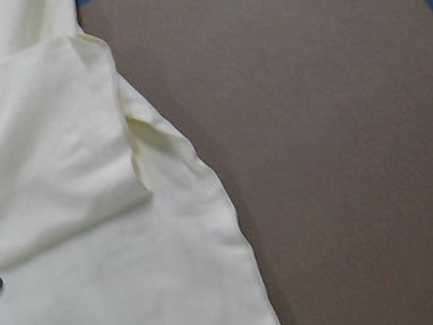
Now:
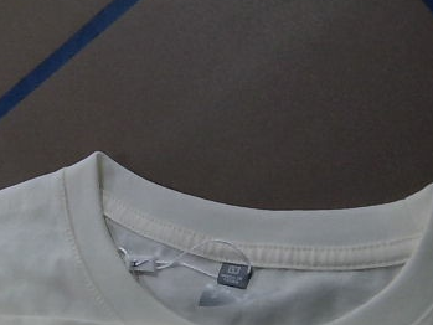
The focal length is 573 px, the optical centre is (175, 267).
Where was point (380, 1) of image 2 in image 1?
out of view
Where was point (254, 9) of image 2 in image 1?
out of view
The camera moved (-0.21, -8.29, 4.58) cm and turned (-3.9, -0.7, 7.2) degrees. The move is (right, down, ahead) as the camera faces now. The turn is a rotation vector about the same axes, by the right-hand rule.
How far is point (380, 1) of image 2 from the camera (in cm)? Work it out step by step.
Match in image 1: out of view, so can't triangulate
Depth by eye ~ 26.6 cm
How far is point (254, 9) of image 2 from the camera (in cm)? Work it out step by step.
Match in image 1: out of view, so can't triangulate
Depth by eye ~ 28.5 cm
